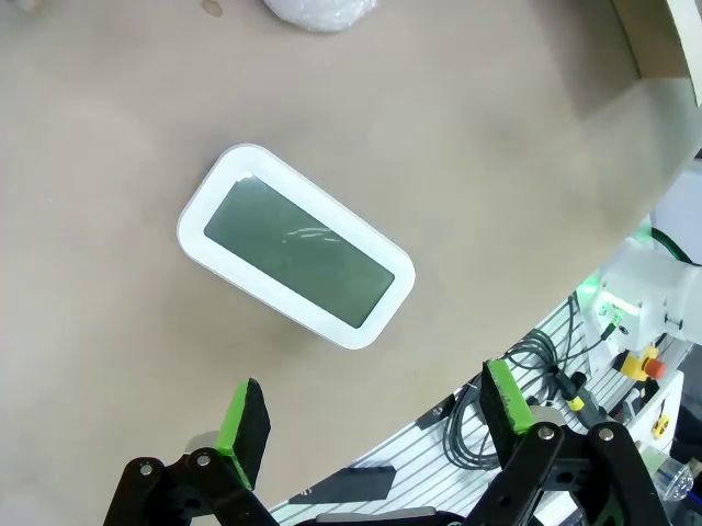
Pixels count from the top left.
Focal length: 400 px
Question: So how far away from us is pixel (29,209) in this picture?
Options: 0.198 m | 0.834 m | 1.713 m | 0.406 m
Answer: 0.198 m

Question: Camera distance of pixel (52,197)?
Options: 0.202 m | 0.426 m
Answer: 0.202 m

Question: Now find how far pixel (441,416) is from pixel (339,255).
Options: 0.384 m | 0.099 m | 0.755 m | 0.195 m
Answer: 0.384 m

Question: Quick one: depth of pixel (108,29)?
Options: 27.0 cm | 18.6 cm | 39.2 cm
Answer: 18.6 cm

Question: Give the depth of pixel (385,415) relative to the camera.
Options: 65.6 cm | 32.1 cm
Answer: 32.1 cm

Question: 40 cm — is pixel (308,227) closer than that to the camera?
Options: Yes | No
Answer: Yes

